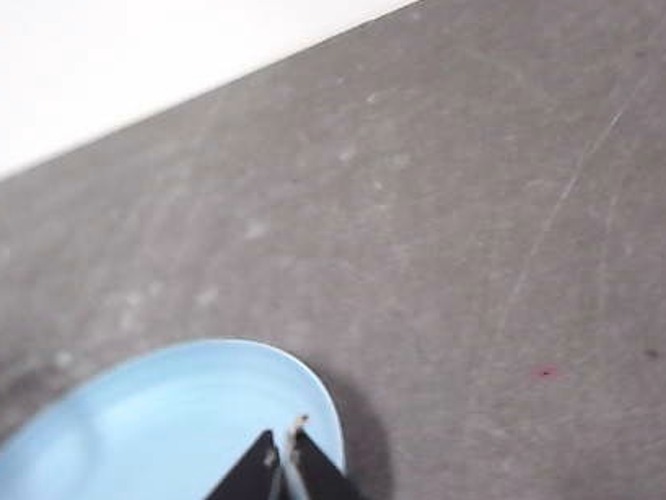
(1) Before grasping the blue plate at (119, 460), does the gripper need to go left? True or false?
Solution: true
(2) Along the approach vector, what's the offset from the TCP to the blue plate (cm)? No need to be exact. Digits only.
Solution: 19
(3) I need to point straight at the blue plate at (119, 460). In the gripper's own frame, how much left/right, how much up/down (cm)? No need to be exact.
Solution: left: 8, then down: 12
